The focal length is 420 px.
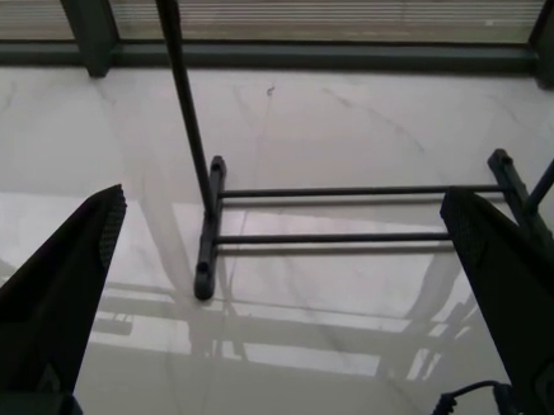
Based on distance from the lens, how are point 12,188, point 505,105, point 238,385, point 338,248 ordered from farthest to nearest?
point 505,105 > point 12,188 > point 338,248 > point 238,385

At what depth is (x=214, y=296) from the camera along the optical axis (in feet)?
2.794

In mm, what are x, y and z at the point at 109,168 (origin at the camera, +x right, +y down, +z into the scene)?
(-465, -109, 1115)

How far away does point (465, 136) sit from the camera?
118.9cm

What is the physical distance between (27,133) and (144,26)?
56.8 centimetres

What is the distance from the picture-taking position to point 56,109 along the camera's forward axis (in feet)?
4.260

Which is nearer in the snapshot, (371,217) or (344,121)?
(371,217)

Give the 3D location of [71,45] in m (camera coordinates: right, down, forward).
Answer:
(-0.768, -0.608, 1.483)

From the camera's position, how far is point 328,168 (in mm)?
1106

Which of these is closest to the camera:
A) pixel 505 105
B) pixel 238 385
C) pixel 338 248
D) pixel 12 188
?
pixel 238 385

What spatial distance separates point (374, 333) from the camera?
80.0 centimetres

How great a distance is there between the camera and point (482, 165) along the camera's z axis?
3.641 feet

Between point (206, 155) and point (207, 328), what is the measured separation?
51.4 cm

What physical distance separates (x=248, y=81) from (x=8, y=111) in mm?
805

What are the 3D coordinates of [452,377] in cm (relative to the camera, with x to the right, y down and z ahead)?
(30.6, 29.9, 74.7)

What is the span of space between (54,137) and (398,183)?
100.0 centimetres

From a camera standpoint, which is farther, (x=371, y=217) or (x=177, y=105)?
(x=177, y=105)

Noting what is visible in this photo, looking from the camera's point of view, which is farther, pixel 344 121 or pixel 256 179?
pixel 344 121

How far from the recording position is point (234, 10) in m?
1.399

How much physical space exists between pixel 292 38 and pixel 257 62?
6.10 inches

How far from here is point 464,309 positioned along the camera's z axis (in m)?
0.836

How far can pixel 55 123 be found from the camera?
49.29 inches

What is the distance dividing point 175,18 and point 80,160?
71.6 centimetres
